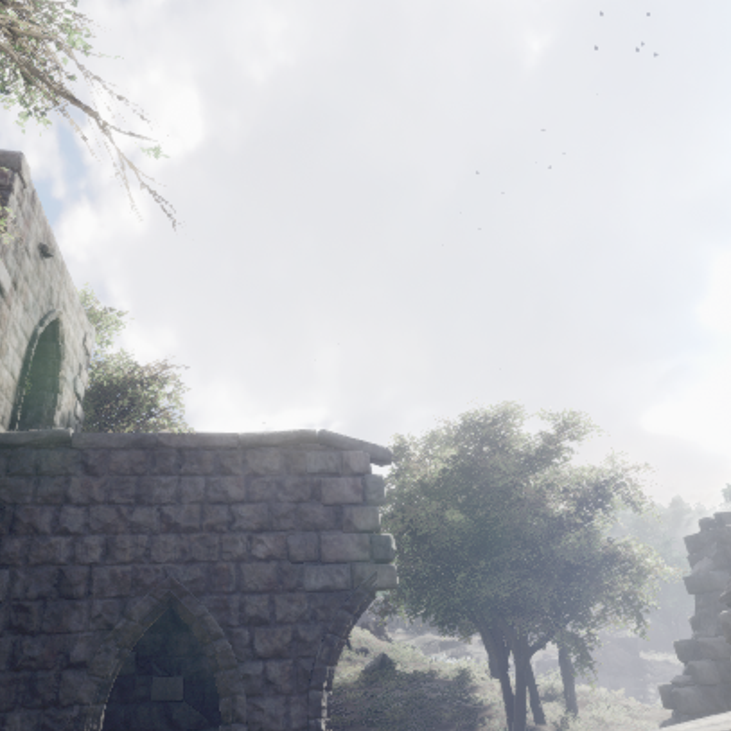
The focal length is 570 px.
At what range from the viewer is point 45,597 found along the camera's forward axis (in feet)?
23.9

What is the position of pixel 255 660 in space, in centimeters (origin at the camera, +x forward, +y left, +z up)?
(752, 148, -390)

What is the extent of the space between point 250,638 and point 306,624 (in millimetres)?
771

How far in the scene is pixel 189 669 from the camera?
10.0m

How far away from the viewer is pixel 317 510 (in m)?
8.61

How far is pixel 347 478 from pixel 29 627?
4702mm

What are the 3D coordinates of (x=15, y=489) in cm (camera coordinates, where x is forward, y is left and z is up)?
(780, 500, -176)

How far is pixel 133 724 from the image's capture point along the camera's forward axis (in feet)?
30.2

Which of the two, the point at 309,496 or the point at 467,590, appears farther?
the point at 467,590

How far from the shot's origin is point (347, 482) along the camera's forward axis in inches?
349

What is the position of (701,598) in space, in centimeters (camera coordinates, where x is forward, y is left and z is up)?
(1300, -715, -503)

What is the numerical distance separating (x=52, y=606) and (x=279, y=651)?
3.04 metres

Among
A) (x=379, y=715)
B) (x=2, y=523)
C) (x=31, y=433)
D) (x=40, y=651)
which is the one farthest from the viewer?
(x=379, y=715)

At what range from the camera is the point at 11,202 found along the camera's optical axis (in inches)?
346

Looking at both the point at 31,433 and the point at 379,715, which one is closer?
the point at 31,433

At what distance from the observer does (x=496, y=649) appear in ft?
57.5

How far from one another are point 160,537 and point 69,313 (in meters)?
6.50

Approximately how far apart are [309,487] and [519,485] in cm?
1021

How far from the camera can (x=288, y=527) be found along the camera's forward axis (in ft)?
27.6

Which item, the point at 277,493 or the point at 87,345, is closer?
the point at 277,493

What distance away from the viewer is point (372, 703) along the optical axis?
76.9 ft

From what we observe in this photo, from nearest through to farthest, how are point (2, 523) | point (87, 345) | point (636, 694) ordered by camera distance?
1. point (2, 523)
2. point (87, 345)
3. point (636, 694)

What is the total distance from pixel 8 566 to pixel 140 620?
6.32ft
